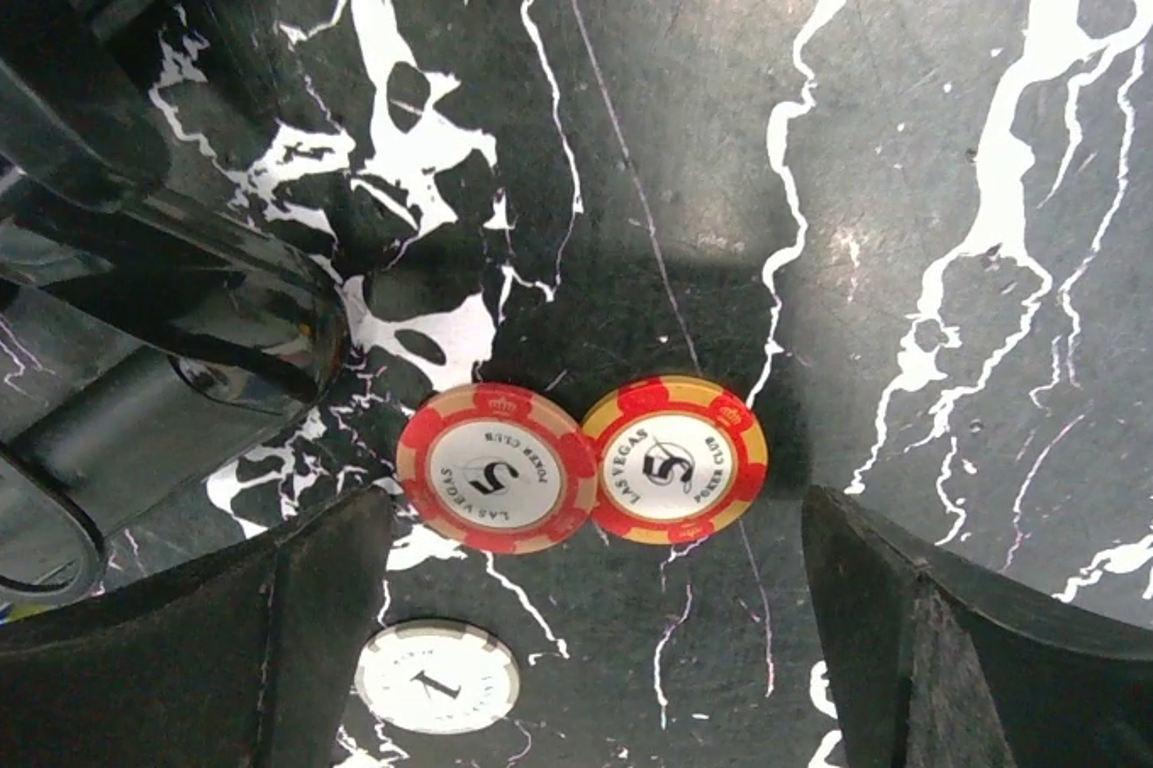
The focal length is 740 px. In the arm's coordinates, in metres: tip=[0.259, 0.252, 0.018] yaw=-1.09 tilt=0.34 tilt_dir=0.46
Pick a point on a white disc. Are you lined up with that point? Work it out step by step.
White disc: pixel (436, 677)
Spot straight below the gripper: (591, 501)
Offset right in the image ~ -0.039 m
Offset up in the image ~ -0.056 m
Image right, in the arm's axes = (cos(yaw), sin(yaw)) = (cos(-1.09), sin(-1.09)) = (0.462, -0.887)
Image up, in the arm's axes = (-sin(yaw), cos(yaw)) = (0.887, 0.462)
Move = offset right * image right + offset up * image up = -0.039 * (0.462, -0.887) + (-0.056) * (0.887, 0.462) = (-0.068, 0.009) m
Target = tip + move = (0.259, 0.252) + (-0.068, 0.009) = (0.191, 0.261) m
Length of the move = sqrt((-0.068)**2 + 0.009**2) = 0.069 m
Lined up (within 0.02 m)? 0.069 >= 0.02, so no
